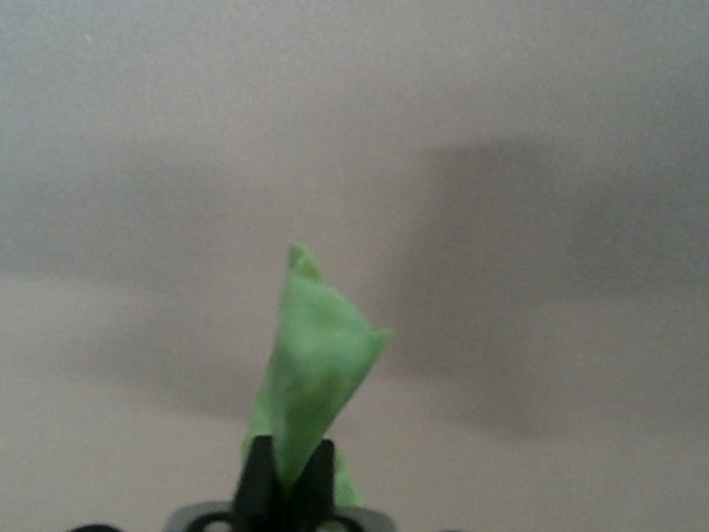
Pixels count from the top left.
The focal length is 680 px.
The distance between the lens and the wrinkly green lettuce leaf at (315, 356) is 14cm.
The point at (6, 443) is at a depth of 31cm.
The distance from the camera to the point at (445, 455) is 29cm.
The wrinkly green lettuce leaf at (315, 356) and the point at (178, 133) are 12cm apart.
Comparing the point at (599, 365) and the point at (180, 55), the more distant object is the point at (599, 365).
